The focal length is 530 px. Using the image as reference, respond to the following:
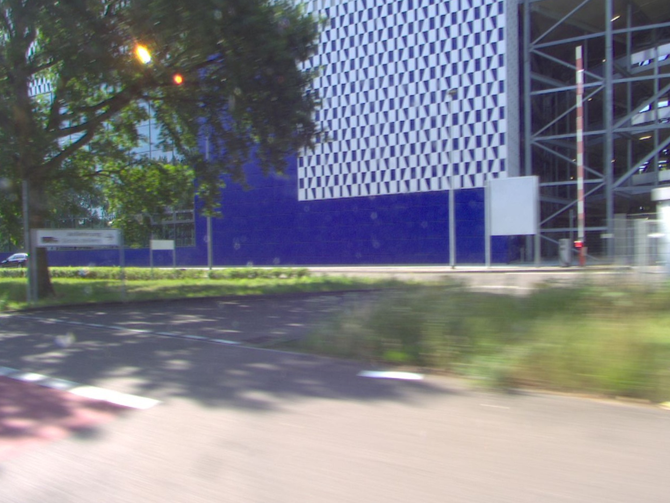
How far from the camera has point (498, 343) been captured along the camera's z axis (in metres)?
5.64

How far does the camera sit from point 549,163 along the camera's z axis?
154ft

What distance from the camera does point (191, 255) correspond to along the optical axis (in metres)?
44.2

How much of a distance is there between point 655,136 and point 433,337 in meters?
37.4

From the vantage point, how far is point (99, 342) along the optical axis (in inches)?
321

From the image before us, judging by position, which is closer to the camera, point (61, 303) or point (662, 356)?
point (662, 356)

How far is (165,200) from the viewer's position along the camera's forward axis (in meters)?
22.4

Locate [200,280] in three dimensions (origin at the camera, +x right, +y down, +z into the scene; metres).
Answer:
(-6.13, 1.26, 24.02)

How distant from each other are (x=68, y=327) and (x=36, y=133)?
7.01 metres

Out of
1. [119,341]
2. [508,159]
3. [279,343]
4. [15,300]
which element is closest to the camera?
[279,343]

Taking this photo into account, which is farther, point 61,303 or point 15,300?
point 15,300

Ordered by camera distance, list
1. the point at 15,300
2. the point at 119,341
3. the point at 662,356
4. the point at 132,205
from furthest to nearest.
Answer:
the point at 132,205, the point at 15,300, the point at 119,341, the point at 662,356

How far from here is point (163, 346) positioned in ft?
25.0

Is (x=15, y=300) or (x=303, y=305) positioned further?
(x=15, y=300)

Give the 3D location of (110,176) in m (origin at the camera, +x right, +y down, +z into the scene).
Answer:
(-9.09, -2.90, 21.32)

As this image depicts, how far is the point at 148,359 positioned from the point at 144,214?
1585cm

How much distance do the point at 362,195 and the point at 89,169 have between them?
64.6 ft

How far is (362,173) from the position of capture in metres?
36.7

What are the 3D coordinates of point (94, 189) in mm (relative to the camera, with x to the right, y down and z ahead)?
(-9947, -2480, 21805)

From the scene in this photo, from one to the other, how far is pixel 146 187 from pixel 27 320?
11924 mm

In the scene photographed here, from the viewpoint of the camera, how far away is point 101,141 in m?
17.0

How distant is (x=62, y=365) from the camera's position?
6.73 m

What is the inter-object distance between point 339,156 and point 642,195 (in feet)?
70.0
